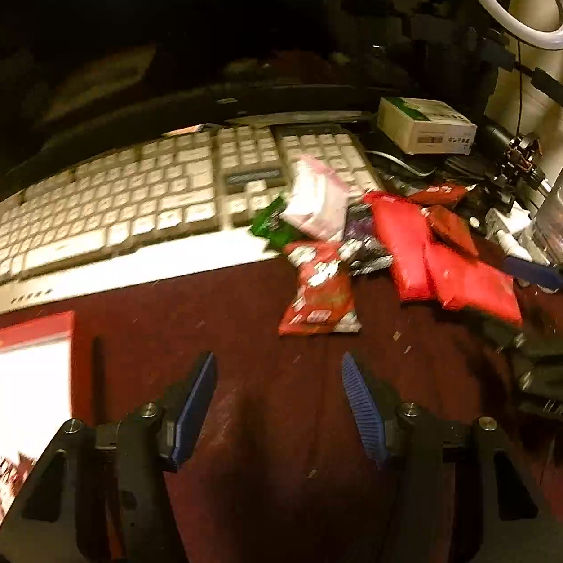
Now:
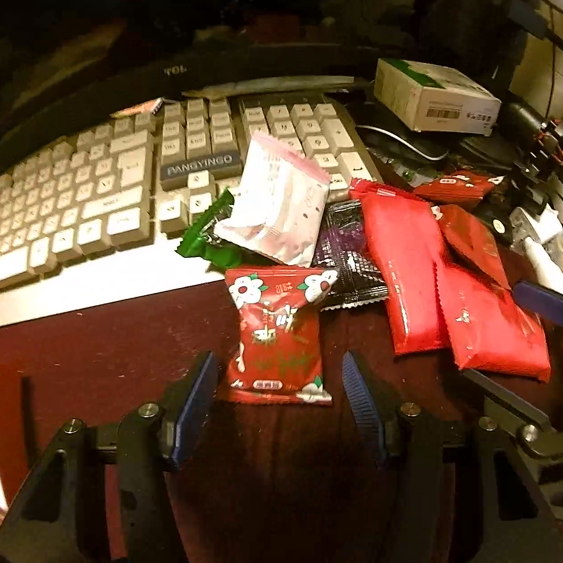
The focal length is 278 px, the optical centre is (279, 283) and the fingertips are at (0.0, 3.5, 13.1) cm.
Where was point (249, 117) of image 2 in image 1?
[287, 143]
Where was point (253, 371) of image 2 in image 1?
[308, 307]
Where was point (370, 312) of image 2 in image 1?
[380, 278]
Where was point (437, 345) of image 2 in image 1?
[429, 296]
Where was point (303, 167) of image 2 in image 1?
[333, 180]
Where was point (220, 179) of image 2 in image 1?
[271, 187]
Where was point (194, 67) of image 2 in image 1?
[240, 99]
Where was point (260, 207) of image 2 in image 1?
[310, 204]
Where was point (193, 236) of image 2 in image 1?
[260, 222]
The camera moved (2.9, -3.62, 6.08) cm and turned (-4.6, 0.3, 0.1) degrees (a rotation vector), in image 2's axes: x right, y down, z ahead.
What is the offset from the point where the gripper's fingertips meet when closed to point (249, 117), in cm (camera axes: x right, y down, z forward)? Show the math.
In image 1: (287, 143)
Lens distortion: too large to triangulate
Estimated depth ≈ 17.5 cm
Right of the camera ≈ -2.2 cm
Down from the camera ≈ -12.1 cm
Offset = (right, down, depth) - fingertips = (-2.2, -12.1, 17.5) - (0.0, 3.5, 13.1) = (-2.2, -15.6, 4.4) cm
Would the fingertips close on that exact spot? no
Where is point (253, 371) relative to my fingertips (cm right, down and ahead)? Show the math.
In image 1: (308, 307)
Lens distortion: small
With the camera's turn undone = (308, 307) rotated by (4.6, -0.3, -0.1) degrees = (306, 285)
Shift in y = 285 - 371 = -86 px
Pixels from centre = 285 - 283 = 2 px
Depth = (focal length × move down - pixels from centre × move ahead) / shift = (278 × (-3.62) - 2 × 6.08) / (-86) = (-1006.36 - 12.16) / (-86) = -1018.52 / (-86) = 11.8 cm
Right of the camera = (x - centre x) × depth / focal length = (253 - 279) × 11.8 / 278 = -1.1 cm
Down from the camera = (y - centre y) × depth / focal length = (371 - 283) × 11.8 / 278 = 3.7 cm
Offset = (right, down, depth) - fingertips = (-1.1, 3.7, 11.8) - (0.0, 3.5, 13.1) = (-1.1, 0.2, -1.3) cm
Would the fingertips close on that exact spot? yes
